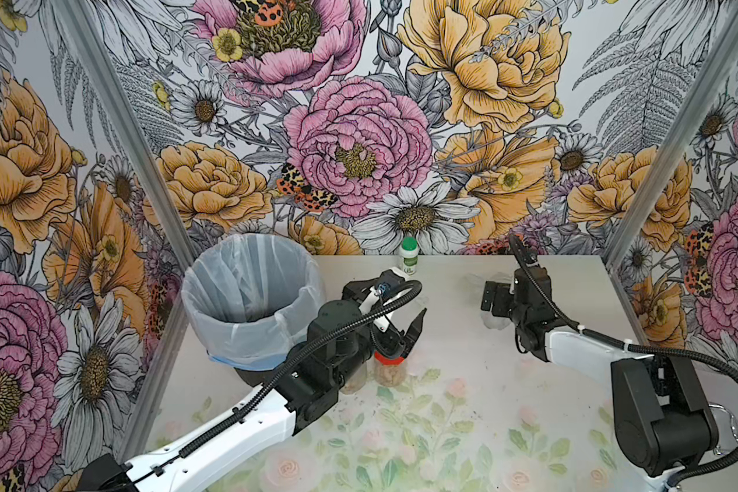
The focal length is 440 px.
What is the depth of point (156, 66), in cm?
87.8
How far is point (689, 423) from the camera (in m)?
0.517
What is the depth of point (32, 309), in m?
0.711
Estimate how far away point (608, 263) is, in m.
1.262
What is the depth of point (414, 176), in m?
1.073
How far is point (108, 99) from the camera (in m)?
0.889
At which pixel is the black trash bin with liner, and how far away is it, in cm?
(250, 299), 98.2 cm
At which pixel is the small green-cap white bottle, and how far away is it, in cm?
(410, 246), 114.9 cm
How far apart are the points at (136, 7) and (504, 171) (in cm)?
81.4
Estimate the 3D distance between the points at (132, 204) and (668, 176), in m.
1.234
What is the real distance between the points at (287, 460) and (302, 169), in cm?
65.7
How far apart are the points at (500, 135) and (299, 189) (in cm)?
49.1
